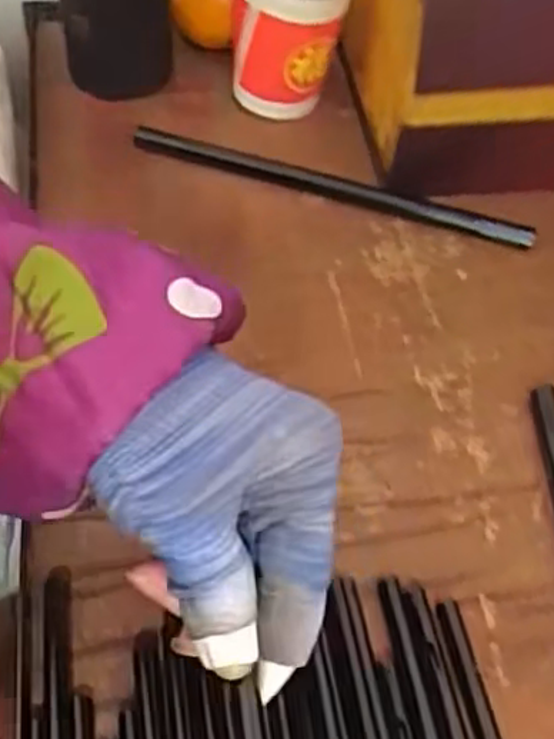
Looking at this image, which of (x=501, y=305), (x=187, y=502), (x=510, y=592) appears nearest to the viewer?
(x=187, y=502)

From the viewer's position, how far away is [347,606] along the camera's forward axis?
324 mm

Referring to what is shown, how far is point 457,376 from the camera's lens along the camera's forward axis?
1.362 feet

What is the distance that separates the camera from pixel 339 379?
0.405 m

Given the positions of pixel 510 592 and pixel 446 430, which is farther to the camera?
pixel 446 430

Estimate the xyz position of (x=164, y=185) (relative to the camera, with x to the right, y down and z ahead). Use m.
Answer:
(-0.065, -0.106, 0.499)

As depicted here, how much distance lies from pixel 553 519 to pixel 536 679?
72mm

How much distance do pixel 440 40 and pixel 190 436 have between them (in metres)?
0.260

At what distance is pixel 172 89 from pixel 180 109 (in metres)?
0.025

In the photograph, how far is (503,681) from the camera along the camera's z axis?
324 millimetres

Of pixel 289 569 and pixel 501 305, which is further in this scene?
pixel 501 305

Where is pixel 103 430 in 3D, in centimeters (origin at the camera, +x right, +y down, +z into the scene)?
(-4.7, 1.7, 23.0)

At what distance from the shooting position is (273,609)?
0.814 feet

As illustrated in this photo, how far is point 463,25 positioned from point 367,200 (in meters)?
0.109

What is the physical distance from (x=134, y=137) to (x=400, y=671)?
1.089ft

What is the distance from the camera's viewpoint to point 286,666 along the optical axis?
0.249m

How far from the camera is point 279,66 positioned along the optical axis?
1.617 ft

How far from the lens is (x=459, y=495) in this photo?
374mm

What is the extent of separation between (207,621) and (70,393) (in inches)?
3.02

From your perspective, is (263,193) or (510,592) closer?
(510,592)

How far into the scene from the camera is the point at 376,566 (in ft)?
1.157

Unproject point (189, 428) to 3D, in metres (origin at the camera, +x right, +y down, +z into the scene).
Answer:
(-0.025, 0.016, 0.238)

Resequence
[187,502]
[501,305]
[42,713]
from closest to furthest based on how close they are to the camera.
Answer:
[187,502] → [42,713] → [501,305]
